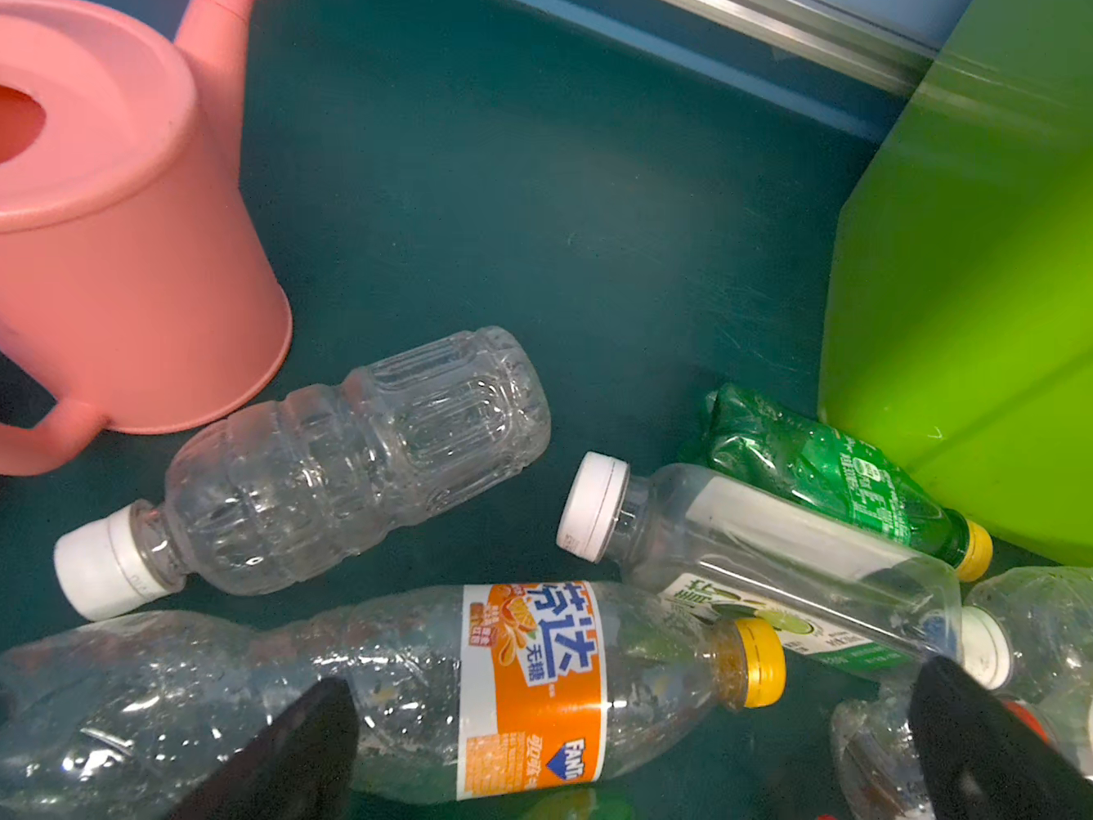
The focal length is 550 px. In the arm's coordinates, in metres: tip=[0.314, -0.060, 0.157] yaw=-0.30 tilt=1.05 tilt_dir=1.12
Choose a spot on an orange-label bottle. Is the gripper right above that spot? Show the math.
Orange-label bottle: pixel (534, 671)
Where the gripper would land: (543, 716)
Error right in the image ≈ -0.004 m
Error up in the image ≈ 0.011 m
Image right, in the arm's axes = (cos(yaw), sin(yaw)) = (cos(-0.30), sin(-0.30)) = (0.955, -0.296)
Image up, in the arm's axes = (-sin(yaw), cos(yaw)) = (0.296, 0.955)
Move = error right × image right + error up × image up = -0.004 × (0.955, -0.296) + 0.011 × (0.296, 0.955) = (-0.001, 0.012) m
Target = tip + move = (0.314, -0.060) + (-0.001, 0.012) = (0.313, -0.048) m
Length of the move = √((-0.001)² + 0.012²) = 0.012 m
Lined up (within 0.02 m)? 0.012 < 0.02, so yes
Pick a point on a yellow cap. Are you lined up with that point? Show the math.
Yellow cap: pixel (763, 647)
Where the gripper would land: (543, 716)
Error right in the image ≈ 0.083 m
Error up in the image ≈ 0.022 m
Image right, in the arm's axes = (cos(yaw), sin(yaw)) = (cos(-0.30), sin(-0.30)) = (0.955, -0.296)
Image up, in the arm's axes = (-sin(yaw), cos(yaw)) = (0.296, 0.955)
Move = error right × image right + error up × image up = 0.083 × (0.955, -0.296) + 0.022 × (0.296, 0.955) = (0.086, -0.004) m
Target = tip + move = (0.314, -0.060) + (0.086, -0.004) = (0.400, -0.064) m
Length of the move = √(0.086² + (-0.004)²) = 0.086 m
Lined up (within 0.02 m)? 0.086 ≥ 0.02, so no
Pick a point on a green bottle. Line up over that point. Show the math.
Green bottle: pixel (785, 454)
Where the gripper would land: (543, 716)
Error right in the image ≈ 0.101 m
Error up in the image ≈ 0.093 m
Image right, in the arm's axes = (cos(yaw), sin(yaw)) = (cos(-0.30), sin(-0.30)) = (0.955, -0.296)
Image up, in the arm's axes = (-sin(yaw), cos(yaw)) = (0.296, 0.955)
Move = error right × image right + error up × image up = 0.101 × (0.955, -0.296) + 0.093 × (0.296, 0.955) = (0.124, 0.059) m
Target = tip + move = (0.314, -0.060) + (0.124, 0.059) = (0.438, -0.001) m
Length of the move = √(0.124² + 0.059²) = 0.137 m
Lined up before the move (within 0.02 m)? 0.137 ≥ 0.02, so no
